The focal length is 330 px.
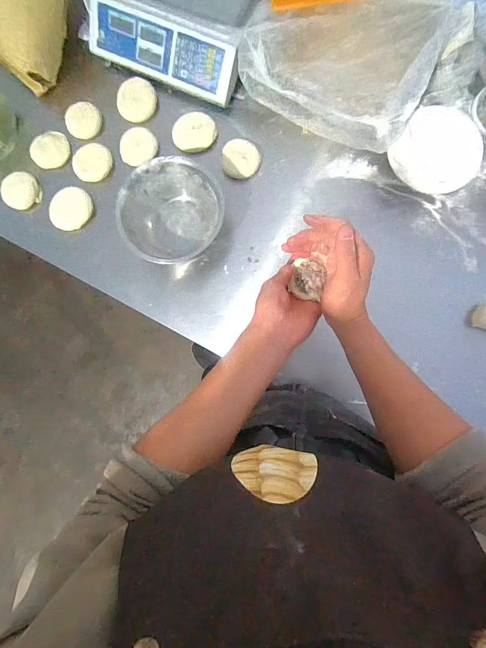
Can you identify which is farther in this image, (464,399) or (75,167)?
(75,167)

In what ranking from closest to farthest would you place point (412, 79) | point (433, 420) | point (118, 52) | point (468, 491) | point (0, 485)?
point (468, 491)
point (433, 420)
point (412, 79)
point (118, 52)
point (0, 485)

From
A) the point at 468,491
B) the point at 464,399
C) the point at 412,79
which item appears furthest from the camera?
the point at 464,399

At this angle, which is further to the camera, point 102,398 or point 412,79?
point 102,398

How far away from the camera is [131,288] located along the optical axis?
2.377 ft

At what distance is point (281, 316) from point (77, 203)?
57.8cm

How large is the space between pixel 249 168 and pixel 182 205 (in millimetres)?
161

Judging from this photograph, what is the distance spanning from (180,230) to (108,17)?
46.4 centimetres

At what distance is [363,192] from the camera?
708 mm

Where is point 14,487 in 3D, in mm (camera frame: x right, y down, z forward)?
(-1105, 790, 1611)

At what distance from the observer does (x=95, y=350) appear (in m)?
1.653

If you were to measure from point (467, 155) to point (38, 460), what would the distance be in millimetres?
1968

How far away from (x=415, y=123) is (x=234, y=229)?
39.9 centimetres

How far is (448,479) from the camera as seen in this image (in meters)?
0.336

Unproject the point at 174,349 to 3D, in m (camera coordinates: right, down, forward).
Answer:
(-0.321, 0.119, 1.565)

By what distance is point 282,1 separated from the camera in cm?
64.2

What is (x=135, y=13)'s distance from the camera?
68.2cm

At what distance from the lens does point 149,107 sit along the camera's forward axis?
29.08 inches

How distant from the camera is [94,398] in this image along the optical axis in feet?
5.339

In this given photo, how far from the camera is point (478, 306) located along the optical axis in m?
0.663

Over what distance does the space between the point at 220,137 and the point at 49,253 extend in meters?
0.457

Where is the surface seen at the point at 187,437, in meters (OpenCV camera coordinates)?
(-0.062, 0.126, 0.371)

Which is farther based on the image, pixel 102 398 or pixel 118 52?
pixel 102 398
